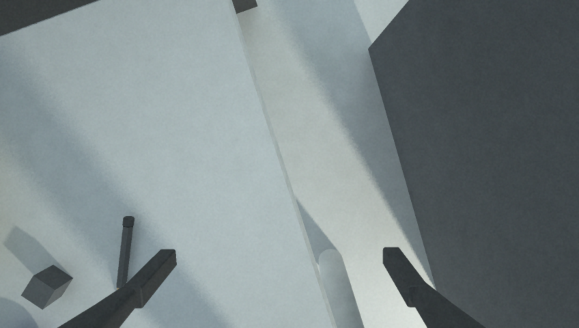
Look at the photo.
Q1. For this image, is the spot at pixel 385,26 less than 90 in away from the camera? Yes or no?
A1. Yes.

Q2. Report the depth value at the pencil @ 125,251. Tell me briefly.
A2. It's roughly 12.7 in from the lens.

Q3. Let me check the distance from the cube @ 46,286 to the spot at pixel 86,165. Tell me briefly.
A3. Somewhere around 4.9 in.

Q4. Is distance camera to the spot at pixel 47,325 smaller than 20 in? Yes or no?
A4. Yes.

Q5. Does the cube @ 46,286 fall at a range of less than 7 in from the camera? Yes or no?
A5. No.

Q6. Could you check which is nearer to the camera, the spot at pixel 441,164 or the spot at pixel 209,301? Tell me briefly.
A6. The spot at pixel 209,301, I think.

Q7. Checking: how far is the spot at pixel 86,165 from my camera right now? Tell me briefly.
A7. Roughly 12.8 in from the viewpoint.

